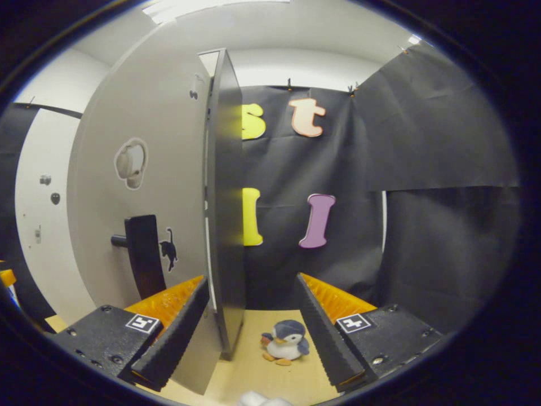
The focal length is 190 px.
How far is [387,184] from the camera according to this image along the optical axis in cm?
68.2

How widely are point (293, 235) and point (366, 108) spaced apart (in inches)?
34.03

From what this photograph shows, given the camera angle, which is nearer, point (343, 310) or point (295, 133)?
point (343, 310)

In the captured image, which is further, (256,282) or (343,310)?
(256,282)

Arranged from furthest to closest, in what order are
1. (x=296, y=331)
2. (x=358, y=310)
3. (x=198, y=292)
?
1. (x=296, y=331)
2. (x=198, y=292)
3. (x=358, y=310)

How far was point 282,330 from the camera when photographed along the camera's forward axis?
404 millimetres

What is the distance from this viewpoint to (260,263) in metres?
0.868

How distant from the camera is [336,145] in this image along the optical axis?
33.35 inches

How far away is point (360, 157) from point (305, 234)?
0.541m

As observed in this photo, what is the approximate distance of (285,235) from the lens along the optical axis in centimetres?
86.9

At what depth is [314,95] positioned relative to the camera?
850 mm

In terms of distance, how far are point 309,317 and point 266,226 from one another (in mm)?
771

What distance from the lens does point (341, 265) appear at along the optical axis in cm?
86.2

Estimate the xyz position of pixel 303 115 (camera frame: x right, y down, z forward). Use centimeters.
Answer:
(18.8, -52.9, 85.2)

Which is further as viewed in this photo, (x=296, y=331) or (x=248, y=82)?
(x=248, y=82)

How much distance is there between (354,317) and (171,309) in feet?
0.351

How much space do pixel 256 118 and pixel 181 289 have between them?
95.1cm

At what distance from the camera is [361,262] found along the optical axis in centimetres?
84.5

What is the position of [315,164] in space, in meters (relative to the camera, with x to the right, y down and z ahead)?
(0.227, -0.212, 0.856)

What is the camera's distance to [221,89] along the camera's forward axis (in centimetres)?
32.8

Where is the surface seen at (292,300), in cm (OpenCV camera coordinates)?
(14.2, 62.2, 87.9)

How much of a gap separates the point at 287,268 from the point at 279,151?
0.669 meters

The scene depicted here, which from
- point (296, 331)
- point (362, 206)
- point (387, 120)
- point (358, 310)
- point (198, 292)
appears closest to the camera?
point (358, 310)
